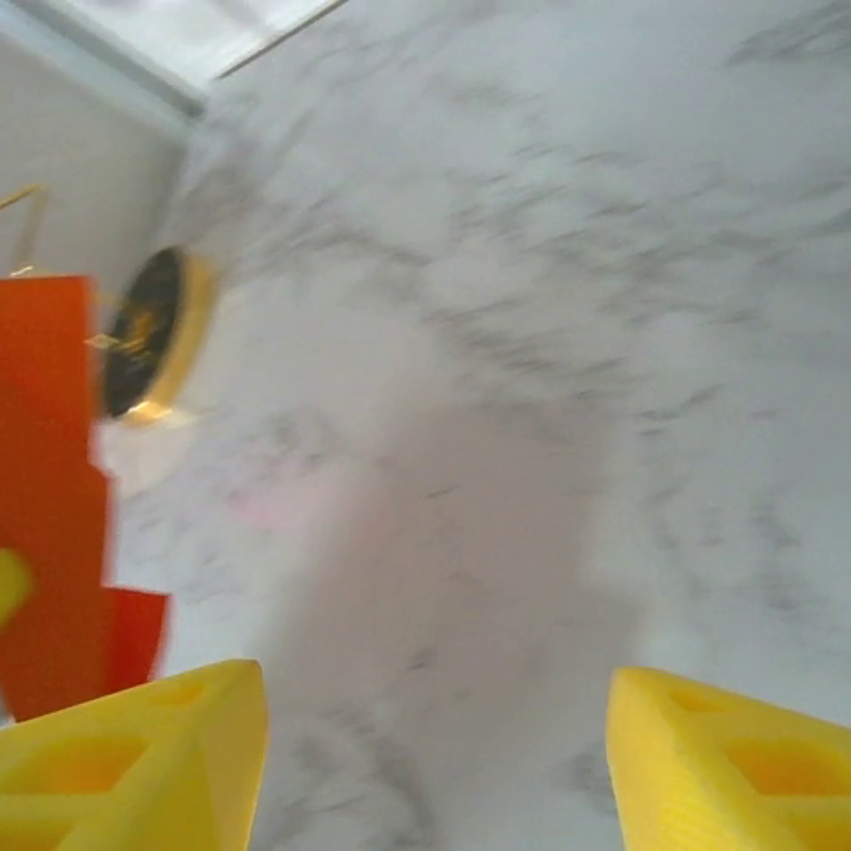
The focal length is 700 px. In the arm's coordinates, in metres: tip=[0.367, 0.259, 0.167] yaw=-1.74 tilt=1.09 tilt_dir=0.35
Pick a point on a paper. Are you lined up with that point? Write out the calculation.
Paper: at (0, 461)
Spot straight below the gripper: (817, 732)
Gap right in the picture ≈ -0.159 m
Gap up in the picture ≈ 0.073 m
Picture right, in the arm's axes = (cos(yaw), sin(yaw)) = (cos(-1.74), sin(-1.74)) = (-0.168, -0.986)
Picture up, in the arm's axes = (-sin(yaw), cos(yaw)) = (0.986, -0.168)
Move = gap right · picture right + gap up · picture up = -0.159 · (-0.168, -0.986) + 0.073 · (0.986, -0.168) = (0.099, 0.145) m
New position = tip + move = (0.367, 0.259) + (0.099, 0.145) = (0.466, 0.404) m
Distance to move = √(0.099² + 0.145²) = 0.176 m
Lined up (within 0.02 m)? 0.176 ≥ 0.02, so no
